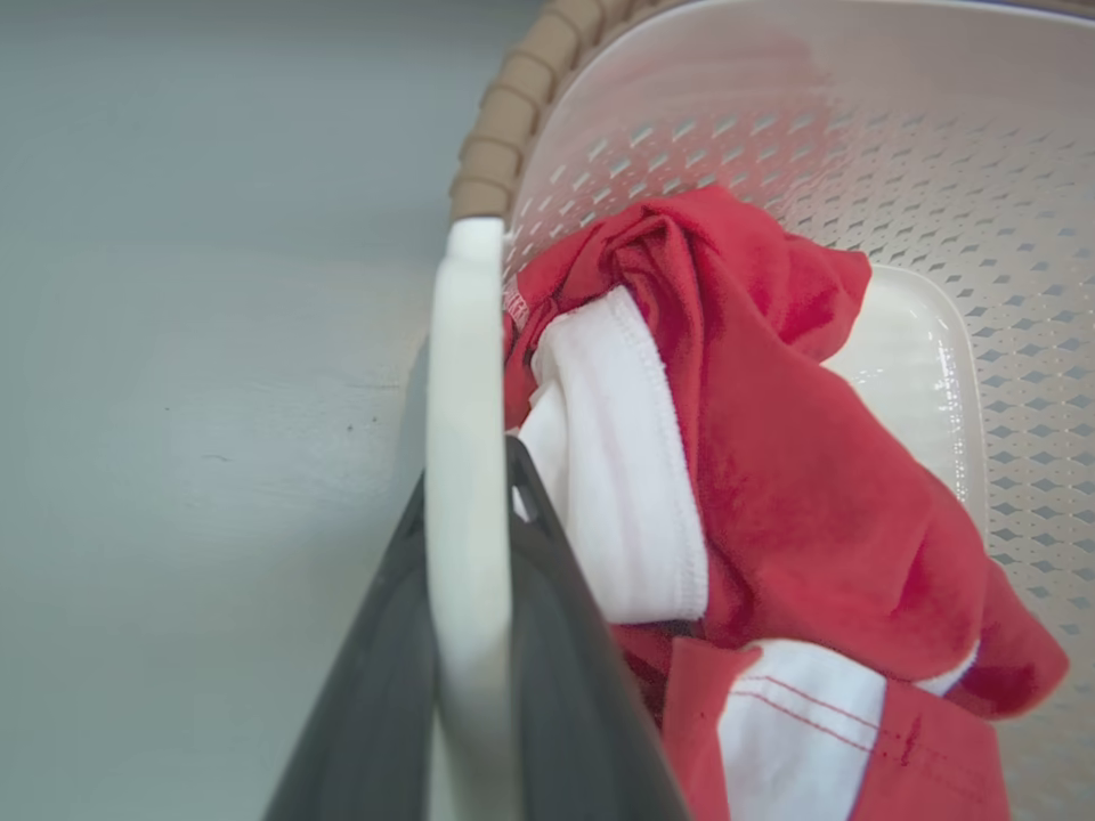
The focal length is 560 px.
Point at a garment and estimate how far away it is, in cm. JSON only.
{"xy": [850, 571], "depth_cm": 12.5}
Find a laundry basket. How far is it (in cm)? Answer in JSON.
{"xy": [960, 138], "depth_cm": 16.4}
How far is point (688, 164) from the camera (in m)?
0.165
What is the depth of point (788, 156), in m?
0.174
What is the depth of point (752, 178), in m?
0.181
